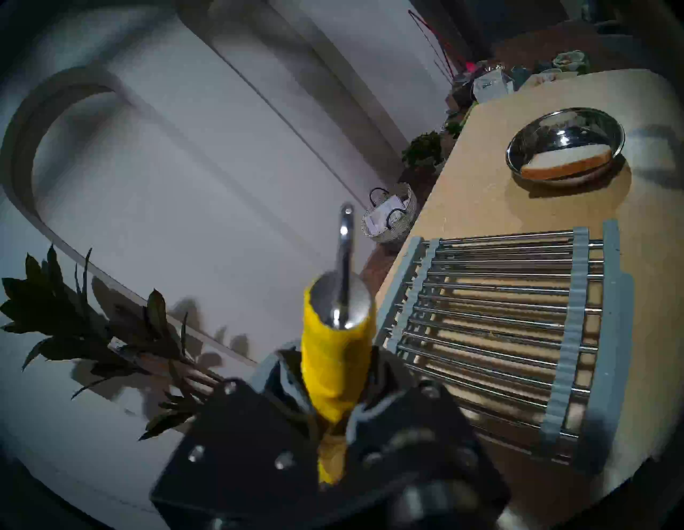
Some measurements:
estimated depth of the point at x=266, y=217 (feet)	5
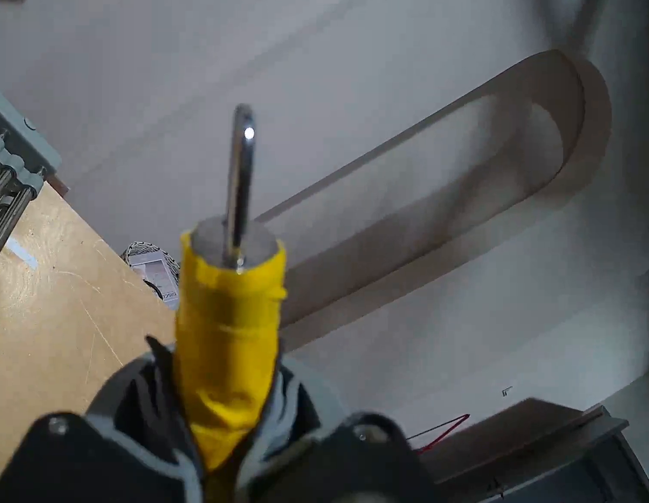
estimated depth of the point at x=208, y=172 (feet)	5
